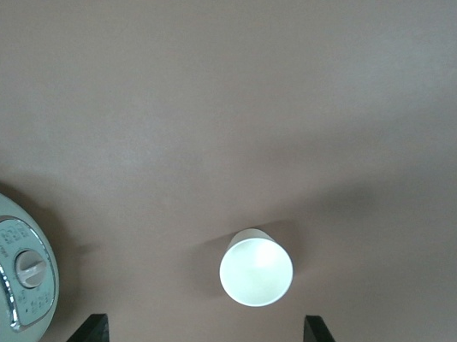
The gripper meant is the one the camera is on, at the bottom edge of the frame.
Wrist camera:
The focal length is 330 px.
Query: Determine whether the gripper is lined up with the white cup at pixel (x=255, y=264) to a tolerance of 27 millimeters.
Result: No.
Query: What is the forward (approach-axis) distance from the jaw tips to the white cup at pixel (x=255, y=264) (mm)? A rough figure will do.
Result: 189 millimeters ahead.
